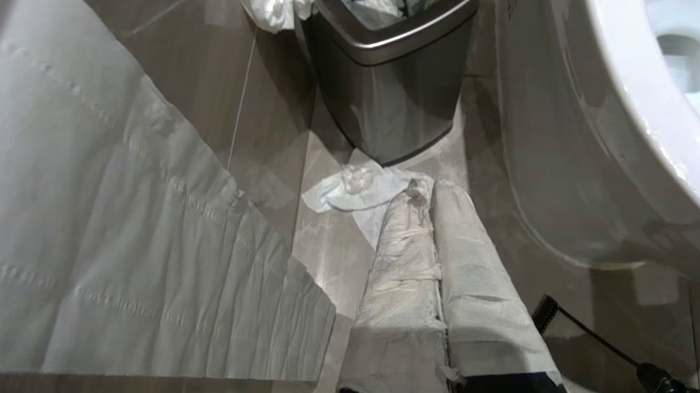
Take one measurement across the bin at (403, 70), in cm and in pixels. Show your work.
Actual size ≈ 21.5 cm
Endpoints: (319, 87), (467, 58)
Size in the image = √((467 - 319)² + (87 - 58)²) = 151 px
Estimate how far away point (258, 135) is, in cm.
57.5
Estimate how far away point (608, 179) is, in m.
0.40
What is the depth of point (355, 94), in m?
0.60
